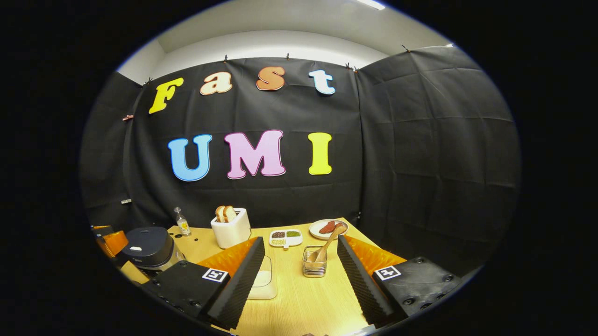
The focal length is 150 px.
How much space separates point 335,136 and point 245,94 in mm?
725

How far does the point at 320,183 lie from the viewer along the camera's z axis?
40.00 inches

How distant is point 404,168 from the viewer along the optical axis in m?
0.804

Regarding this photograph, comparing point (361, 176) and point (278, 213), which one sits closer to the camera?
point (278, 213)

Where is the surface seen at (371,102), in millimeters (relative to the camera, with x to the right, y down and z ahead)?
(593, -659, 1019)

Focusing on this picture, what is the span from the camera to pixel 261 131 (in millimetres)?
877

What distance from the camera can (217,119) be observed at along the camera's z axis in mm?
782

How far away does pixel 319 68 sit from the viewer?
1.015 m

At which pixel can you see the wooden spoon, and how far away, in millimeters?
(328, 244), 425 millimeters

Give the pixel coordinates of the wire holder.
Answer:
[314, 262]

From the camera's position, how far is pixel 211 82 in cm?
73.4

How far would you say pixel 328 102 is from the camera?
1034 mm

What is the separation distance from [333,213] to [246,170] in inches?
27.69

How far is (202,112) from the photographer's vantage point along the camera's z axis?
74.0 centimetres

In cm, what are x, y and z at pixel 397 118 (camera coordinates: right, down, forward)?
(68.0, -42.5, 82.7)

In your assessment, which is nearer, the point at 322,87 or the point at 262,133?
the point at 262,133

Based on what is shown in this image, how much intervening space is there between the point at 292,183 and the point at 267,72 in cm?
95.5

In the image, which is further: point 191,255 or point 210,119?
point 210,119

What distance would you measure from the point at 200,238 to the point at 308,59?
175.1cm
